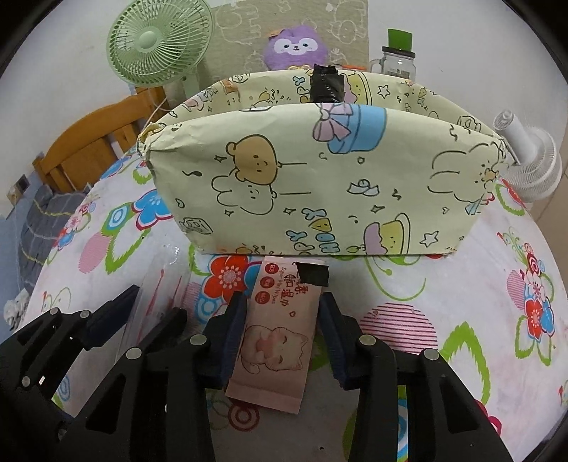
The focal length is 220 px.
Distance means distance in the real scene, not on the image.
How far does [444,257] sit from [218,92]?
0.758ft

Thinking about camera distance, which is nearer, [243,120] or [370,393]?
[370,393]

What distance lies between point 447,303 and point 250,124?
154 millimetres

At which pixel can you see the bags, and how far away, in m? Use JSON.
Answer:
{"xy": [160, 284], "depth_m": 0.141}

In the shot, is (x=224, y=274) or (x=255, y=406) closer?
(x=255, y=406)

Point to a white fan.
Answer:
[529,160]

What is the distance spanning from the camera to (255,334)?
0.107m

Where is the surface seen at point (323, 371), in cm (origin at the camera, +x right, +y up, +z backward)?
(2.2, -6.8, -10.1)

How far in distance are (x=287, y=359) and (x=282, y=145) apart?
99mm

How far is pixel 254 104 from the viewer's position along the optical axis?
0.189m

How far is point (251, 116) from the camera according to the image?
0.070 m

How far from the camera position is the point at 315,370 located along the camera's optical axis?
102mm

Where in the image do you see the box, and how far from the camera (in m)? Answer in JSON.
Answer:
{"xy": [320, 185], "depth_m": 0.093}

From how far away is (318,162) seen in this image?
0.083 m

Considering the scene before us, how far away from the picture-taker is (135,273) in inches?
6.00

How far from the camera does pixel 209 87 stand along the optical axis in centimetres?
14.1

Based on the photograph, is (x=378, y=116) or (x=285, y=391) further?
(x=285, y=391)

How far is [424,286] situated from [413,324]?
0.029 meters

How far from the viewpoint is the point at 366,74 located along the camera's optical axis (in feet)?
0.501

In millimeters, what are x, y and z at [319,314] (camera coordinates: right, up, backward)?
(20, -39, -113)
